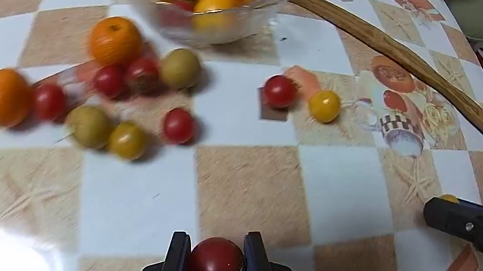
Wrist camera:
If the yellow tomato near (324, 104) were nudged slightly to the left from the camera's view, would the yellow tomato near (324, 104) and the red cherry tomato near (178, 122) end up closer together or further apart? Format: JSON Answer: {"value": "closer together"}
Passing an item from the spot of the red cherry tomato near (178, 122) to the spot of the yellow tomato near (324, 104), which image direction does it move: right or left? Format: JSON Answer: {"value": "right"}
